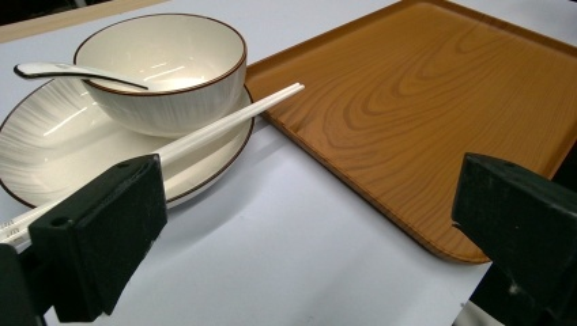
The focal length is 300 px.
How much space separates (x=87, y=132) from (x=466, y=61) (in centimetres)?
40.2

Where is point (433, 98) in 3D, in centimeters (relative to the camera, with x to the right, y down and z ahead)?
(14.6, -6.4, 29.3)

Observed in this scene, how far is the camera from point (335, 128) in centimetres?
26.3

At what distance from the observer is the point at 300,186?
0.744 feet

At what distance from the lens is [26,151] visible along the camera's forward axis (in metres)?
0.212

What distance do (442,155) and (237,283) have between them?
18.9cm

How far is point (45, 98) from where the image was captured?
0.239m

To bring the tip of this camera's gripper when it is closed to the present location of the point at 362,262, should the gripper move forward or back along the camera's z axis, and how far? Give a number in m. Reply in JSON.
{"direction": "forward", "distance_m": 0.076}

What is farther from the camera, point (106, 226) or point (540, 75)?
point (540, 75)

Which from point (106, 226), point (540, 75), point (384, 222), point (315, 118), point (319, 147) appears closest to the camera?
point (106, 226)

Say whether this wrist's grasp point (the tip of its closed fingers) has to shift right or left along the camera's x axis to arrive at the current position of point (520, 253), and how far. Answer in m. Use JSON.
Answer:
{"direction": "right", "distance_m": 0.045}

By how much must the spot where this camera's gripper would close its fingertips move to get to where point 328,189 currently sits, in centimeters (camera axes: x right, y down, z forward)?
(2.1, 1.4, 11.3)

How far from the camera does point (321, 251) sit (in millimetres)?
193

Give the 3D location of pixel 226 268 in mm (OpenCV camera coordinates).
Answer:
(-38, 66, 183)

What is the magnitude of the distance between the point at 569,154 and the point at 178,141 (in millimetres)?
326

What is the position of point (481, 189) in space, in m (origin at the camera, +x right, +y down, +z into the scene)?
(0.054, 0.008, 0.081)

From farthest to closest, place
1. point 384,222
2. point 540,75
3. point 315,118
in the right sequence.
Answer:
point 540,75 > point 315,118 > point 384,222

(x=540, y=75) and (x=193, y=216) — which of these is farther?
(x=540, y=75)

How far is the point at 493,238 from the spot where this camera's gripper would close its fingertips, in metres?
0.058

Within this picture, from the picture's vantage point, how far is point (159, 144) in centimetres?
24.0

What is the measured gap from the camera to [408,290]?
0.178m

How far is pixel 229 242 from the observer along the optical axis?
19.4 centimetres

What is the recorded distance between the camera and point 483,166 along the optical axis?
8.0 centimetres

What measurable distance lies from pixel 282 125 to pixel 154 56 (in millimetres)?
128

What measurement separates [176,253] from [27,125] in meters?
0.157

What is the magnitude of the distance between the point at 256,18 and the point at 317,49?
0.115 metres

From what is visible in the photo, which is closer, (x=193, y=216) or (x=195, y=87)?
(x=195, y=87)
